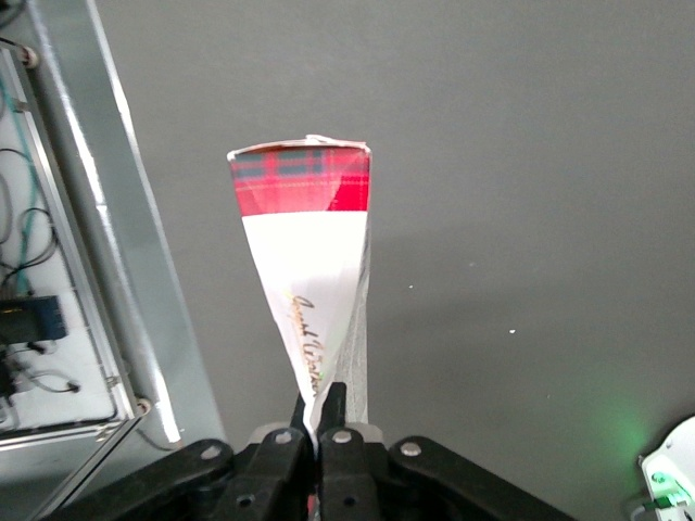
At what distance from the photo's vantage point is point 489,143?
0.512 metres

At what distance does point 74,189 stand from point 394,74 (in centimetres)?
124.1

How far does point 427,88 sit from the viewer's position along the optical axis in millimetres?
501

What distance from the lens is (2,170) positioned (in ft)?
4.137

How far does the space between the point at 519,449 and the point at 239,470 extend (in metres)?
0.610

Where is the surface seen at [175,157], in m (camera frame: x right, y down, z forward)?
(-0.220, -0.136, 0.527)

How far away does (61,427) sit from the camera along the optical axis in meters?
1.462

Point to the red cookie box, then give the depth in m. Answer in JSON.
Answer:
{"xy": [308, 271], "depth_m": 0.135}

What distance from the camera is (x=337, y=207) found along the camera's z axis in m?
0.135

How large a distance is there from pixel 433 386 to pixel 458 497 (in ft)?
1.718

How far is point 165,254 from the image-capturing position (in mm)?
556

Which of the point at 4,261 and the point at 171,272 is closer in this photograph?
the point at 171,272

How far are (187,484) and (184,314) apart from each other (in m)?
0.510

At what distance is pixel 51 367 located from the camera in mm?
1408

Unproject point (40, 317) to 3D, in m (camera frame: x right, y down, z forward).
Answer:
(-0.989, 0.164, 1.335)

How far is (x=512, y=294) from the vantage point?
554mm

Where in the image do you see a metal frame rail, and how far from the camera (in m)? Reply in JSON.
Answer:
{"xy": [109, 216], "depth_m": 1.337}

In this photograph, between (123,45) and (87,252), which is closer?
(123,45)

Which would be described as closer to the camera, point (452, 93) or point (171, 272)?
point (452, 93)
